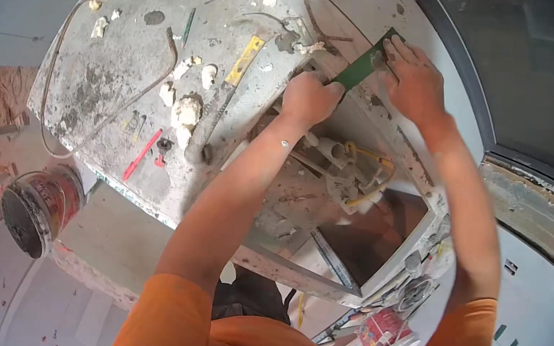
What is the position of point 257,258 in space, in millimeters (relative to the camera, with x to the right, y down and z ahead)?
(-50, 226, 556)

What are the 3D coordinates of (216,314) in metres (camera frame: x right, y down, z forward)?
(-0.170, 0.408, 0.523)

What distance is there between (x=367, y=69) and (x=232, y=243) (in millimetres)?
364

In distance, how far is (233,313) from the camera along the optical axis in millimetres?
541

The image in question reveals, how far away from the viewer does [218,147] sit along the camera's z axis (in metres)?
0.439

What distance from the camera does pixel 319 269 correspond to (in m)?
1.392

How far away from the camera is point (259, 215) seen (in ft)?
4.315

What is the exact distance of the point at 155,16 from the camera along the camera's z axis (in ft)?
1.007

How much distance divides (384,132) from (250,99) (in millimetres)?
350

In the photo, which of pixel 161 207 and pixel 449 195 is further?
pixel 161 207

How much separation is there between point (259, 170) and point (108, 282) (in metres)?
1.841

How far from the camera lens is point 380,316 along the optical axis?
0.759m

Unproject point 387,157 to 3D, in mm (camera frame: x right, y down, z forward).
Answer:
(441, -59, 802)

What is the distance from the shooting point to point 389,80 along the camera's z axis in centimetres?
33.1

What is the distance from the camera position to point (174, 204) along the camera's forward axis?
45.2 cm

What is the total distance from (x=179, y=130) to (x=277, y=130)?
0.194 meters

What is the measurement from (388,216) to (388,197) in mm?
136

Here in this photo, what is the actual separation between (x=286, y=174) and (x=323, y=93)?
838 millimetres

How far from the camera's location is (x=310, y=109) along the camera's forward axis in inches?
12.63
